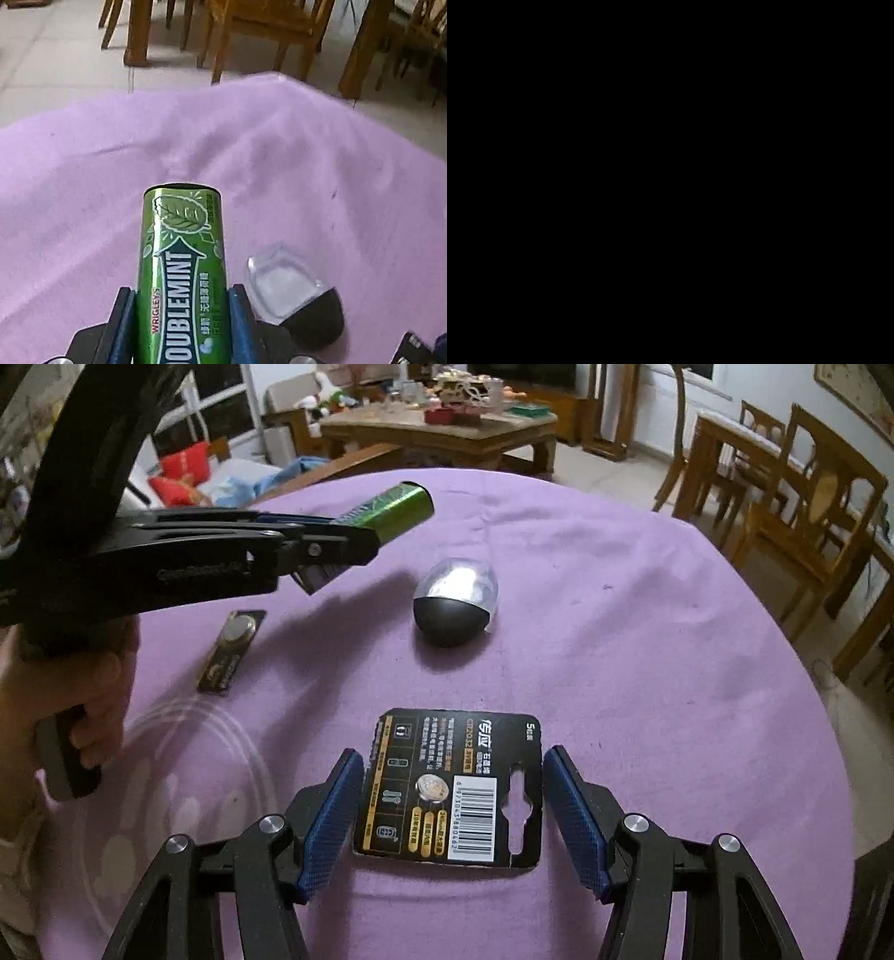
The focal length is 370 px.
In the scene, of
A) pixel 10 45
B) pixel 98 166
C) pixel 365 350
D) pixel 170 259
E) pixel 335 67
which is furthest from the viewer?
pixel 335 67

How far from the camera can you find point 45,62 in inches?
70.92

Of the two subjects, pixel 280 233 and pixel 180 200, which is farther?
pixel 280 233

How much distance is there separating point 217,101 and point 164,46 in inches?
81.38

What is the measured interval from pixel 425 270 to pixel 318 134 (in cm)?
12.7

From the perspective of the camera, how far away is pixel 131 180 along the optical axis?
19.8cm

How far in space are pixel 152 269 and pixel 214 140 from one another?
0.454 ft

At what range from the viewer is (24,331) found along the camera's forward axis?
0.13m

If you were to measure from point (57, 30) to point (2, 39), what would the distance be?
37.9 centimetres

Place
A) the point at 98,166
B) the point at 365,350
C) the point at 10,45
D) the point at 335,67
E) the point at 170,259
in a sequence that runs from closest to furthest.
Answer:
the point at 170,259
the point at 365,350
the point at 98,166
the point at 10,45
the point at 335,67

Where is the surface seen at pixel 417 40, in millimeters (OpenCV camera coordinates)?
(1483, -1076, 2410)

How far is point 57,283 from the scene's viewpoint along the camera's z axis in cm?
14.6

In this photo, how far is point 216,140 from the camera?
242mm

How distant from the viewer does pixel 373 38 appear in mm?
1945

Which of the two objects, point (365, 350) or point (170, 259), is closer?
point (170, 259)

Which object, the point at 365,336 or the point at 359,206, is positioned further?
the point at 359,206

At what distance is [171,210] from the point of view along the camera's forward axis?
0.428 feet

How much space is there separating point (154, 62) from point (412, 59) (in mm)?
2201

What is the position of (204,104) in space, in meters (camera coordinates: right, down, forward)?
(-0.013, -0.057, 0.269)

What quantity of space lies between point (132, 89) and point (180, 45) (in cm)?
64.8

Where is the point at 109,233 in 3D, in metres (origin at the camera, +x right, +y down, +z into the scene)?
(-0.054, 0.024, 0.172)

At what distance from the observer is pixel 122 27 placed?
88.69 inches

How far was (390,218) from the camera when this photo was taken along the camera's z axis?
0.760 feet
